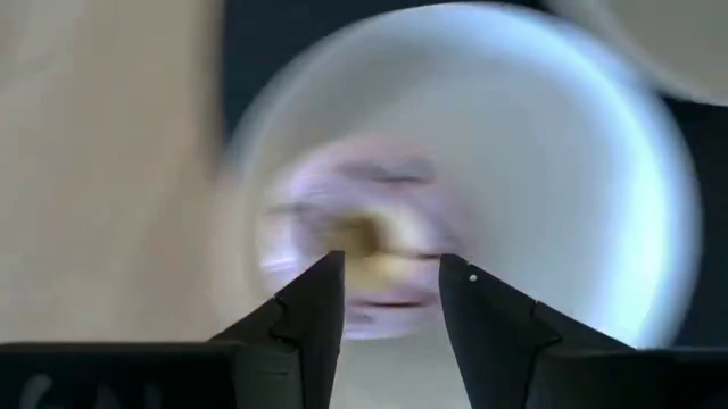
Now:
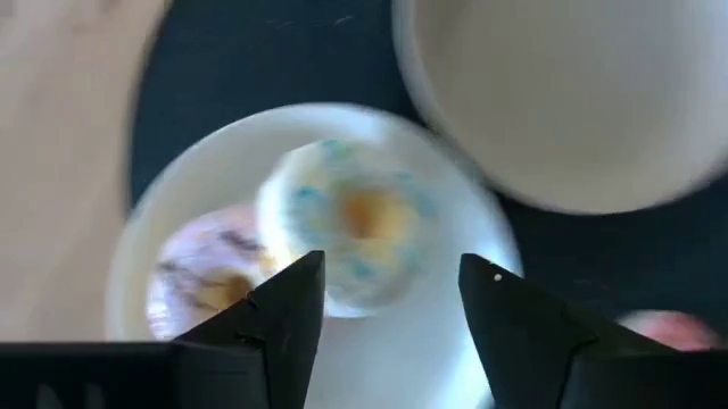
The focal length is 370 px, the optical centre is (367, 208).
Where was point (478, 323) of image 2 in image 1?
on the gripper
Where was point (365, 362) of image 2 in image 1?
hidden
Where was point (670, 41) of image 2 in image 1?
out of view
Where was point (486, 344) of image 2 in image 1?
on the gripper
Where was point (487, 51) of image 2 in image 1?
out of view
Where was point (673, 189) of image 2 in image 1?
out of view
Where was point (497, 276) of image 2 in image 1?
on the gripper
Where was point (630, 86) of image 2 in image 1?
out of view
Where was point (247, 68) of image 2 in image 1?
out of view
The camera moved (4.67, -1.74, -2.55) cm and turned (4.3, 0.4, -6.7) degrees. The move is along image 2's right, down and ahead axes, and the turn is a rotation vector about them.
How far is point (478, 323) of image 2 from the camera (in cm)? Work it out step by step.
In image 1: it moves with the camera, so can't triangulate
Estimated depth ≈ 9.3 cm
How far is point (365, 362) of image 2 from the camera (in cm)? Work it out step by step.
In image 1: hidden, so can't triangulate
Estimated depth ≈ 20.3 cm
